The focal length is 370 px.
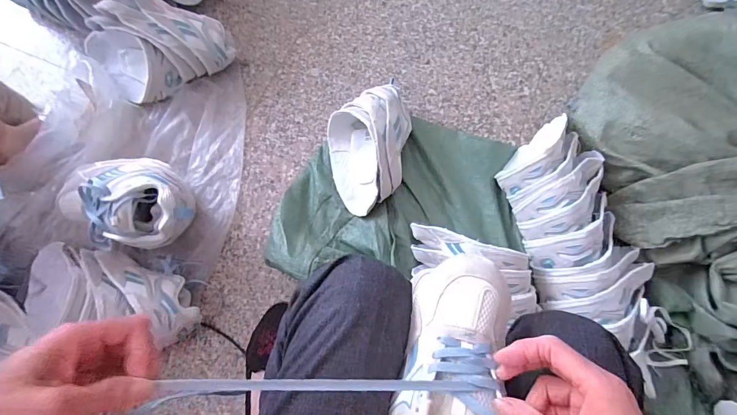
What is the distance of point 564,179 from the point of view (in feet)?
2.241

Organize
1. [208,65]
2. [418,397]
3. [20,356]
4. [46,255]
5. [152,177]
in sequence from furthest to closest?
[208,65] > [46,255] > [152,177] > [418,397] > [20,356]

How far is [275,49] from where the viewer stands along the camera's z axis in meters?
0.963

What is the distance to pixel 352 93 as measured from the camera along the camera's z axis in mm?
918

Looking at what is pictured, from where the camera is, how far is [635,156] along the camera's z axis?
0.724 m

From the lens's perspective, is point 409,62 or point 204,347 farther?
point 409,62

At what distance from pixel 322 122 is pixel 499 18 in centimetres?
55.0

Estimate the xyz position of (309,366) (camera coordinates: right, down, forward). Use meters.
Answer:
(-0.054, 0.145, 0.340)

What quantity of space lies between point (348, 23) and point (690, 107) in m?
0.778

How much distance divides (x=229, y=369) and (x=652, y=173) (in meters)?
0.890

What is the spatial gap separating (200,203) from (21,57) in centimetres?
69.0

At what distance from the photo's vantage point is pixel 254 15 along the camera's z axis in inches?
39.37

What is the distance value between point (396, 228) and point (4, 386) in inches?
24.60

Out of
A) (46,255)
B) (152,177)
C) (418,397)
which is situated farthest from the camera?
(46,255)

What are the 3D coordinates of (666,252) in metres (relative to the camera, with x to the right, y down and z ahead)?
(0.570, 0.087, 0.712)

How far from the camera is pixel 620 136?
735mm

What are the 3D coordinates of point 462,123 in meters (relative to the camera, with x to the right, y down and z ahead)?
(0.223, -0.201, 0.888)

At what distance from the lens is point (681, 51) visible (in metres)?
0.722

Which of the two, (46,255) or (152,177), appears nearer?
(152,177)

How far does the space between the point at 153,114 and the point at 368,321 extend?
2.591 ft

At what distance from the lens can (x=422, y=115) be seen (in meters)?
0.896

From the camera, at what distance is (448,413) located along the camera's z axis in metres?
0.310

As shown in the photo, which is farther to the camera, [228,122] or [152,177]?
[228,122]
